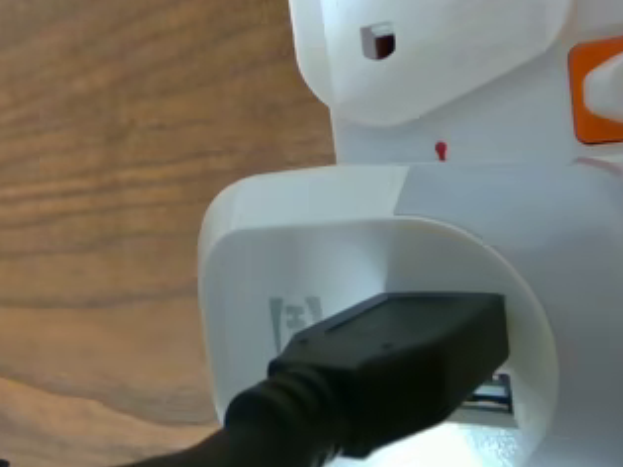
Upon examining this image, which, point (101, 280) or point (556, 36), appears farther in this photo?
point (101, 280)

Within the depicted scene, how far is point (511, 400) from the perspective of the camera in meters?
0.08

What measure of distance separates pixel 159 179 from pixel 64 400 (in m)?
0.09

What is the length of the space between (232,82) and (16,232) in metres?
0.10

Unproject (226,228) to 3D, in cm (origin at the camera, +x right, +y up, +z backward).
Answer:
(-1.3, 0.1, -9.9)

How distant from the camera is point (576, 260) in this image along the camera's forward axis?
0.08 m

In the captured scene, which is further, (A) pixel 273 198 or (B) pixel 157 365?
(B) pixel 157 365

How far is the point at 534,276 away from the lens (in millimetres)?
76

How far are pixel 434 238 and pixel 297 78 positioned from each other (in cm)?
8.2

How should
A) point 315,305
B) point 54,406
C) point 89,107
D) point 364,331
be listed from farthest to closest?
point 54,406 → point 89,107 → point 315,305 → point 364,331

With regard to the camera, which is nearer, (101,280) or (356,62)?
(356,62)

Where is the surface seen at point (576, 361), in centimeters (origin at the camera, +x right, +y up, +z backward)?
(3.1, -1.5, -7.7)

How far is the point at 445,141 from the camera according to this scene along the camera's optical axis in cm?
10.9

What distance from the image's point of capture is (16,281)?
8.52 inches

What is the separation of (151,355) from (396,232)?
0.417ft

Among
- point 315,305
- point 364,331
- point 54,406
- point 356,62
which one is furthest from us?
point 54,406

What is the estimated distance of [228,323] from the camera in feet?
0.33

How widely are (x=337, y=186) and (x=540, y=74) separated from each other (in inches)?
1.48

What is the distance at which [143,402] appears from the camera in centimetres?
19.4

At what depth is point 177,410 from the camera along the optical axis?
18.7 cm

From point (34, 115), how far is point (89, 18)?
0.04 metres

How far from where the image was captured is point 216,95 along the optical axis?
0.535 feet

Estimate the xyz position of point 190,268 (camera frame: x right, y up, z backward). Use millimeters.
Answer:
(-33, -9, -176)
